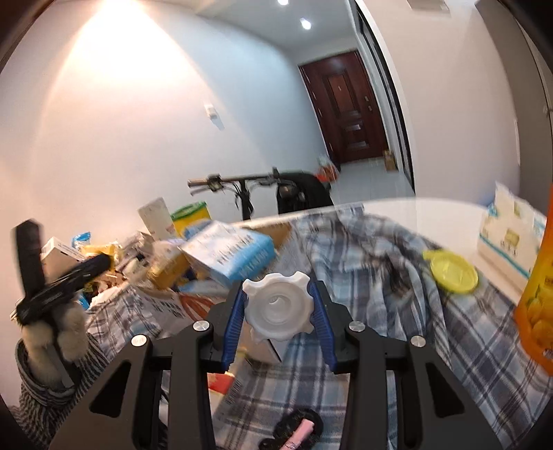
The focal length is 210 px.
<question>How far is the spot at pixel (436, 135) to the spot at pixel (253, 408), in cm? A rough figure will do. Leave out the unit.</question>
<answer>156</answer>
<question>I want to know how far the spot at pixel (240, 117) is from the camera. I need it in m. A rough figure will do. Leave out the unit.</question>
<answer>1.57</answer>
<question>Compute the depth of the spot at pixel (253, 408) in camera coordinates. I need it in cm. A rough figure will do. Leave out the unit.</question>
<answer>15</answer>
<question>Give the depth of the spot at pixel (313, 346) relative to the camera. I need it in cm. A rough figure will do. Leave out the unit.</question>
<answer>20</answer>
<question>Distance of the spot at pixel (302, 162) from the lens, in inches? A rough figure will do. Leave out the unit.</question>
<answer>106</answer>
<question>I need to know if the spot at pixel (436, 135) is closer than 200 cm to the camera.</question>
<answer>yes</answer>
